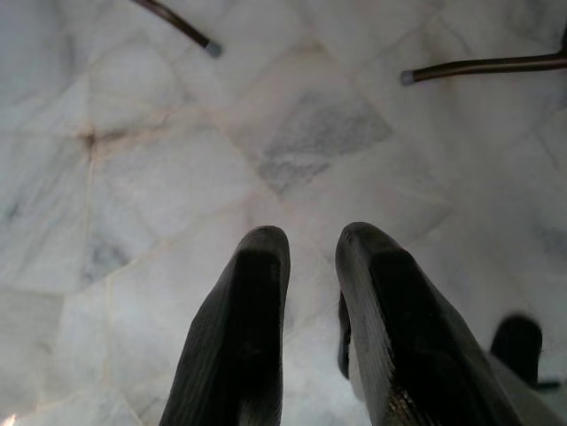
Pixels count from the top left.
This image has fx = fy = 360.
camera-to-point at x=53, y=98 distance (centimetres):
81
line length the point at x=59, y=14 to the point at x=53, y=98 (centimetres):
20
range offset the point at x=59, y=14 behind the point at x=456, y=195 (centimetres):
14
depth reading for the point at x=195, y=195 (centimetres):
72
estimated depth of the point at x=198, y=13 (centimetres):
78
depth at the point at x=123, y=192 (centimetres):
74
